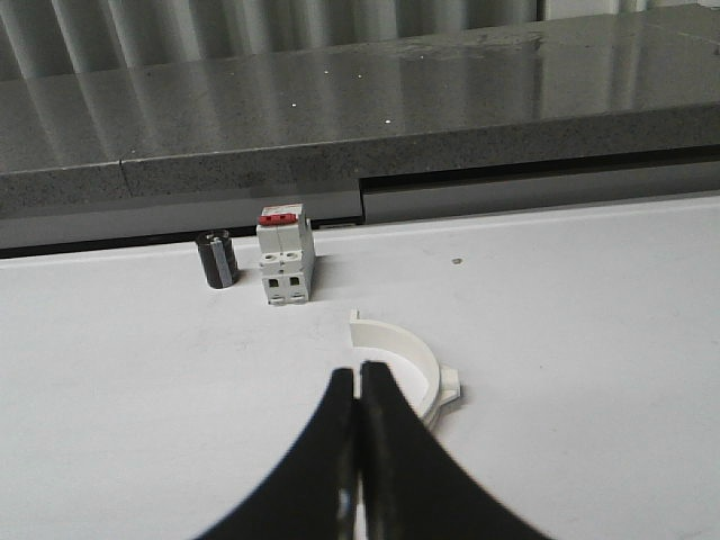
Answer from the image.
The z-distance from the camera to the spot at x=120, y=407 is 380 mm.
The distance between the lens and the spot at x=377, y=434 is 86 mm.
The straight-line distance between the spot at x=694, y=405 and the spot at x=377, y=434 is 316 mm.
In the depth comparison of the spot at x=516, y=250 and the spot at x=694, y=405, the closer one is the spot at x=694, y=405.
